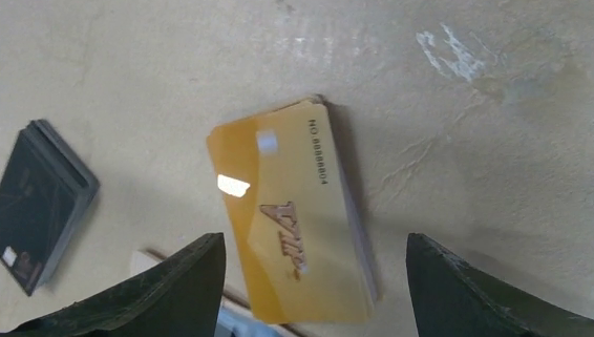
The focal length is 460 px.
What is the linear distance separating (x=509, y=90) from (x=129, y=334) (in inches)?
5.15

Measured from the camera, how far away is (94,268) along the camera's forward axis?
26.3 centimetres

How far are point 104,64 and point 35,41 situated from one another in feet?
0.176

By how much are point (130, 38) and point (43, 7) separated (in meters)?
0.063

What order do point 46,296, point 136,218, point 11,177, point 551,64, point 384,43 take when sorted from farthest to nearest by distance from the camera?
point 46,296, point 11,177, point 136,218, point 384,43, point 551,64

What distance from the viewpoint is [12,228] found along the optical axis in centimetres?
27.4

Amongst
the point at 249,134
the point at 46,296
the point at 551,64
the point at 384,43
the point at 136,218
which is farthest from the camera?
the point at 46,296

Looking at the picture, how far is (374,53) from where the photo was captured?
16.5cm

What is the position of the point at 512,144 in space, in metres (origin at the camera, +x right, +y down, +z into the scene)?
(0.072, -0.008, 0.148)

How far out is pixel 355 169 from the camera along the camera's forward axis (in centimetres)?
17.6

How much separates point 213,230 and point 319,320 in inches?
2.61

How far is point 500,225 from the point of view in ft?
0.507

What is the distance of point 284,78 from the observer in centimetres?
18.4

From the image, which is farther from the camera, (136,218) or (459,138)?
(136,218)

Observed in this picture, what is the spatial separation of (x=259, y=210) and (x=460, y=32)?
4.00 inches

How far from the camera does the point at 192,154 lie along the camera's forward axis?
21.4 cm

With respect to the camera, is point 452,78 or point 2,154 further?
point 2,154

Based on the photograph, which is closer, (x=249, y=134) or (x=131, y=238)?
(x=249, y=134)

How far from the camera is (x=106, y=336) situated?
67 millimetres

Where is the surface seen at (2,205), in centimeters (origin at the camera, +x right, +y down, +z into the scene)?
(-17.3, 2.2, 27.4)

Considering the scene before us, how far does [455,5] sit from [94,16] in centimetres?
17.2

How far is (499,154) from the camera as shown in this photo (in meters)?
0.151

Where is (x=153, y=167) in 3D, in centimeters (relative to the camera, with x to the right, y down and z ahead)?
(-7.0, -0.1, 22.7)
